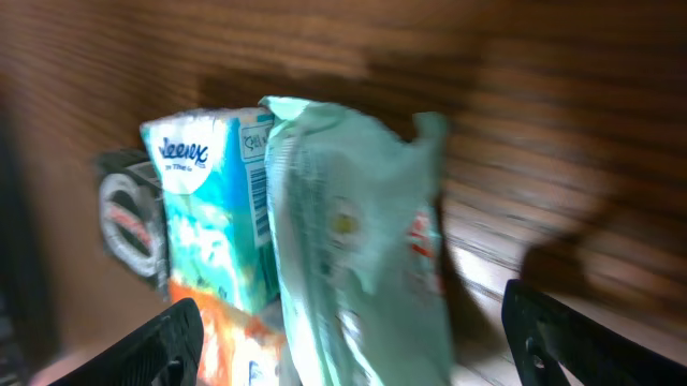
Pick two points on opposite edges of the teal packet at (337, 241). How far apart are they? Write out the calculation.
Actual size ≈ 5.2 cm
Opposite edges: (274, 243), (439, 239)
Size in pixels = √((439 − 274)² + (243 − 239)²) = 165 px
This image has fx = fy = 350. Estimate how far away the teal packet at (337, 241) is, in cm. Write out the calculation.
Depth = focal length × actual size ÷ size in pixels = 350 × 5.2 ÷ 165 = 11.0 cm
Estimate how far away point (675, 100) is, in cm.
7.3
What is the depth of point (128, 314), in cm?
27.5
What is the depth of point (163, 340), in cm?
7.6
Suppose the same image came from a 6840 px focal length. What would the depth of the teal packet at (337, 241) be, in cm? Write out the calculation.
Depth = focal length × actual size ÷ size in pixels = 6840 × 5.2 ÷ 165 = 215.6 cm
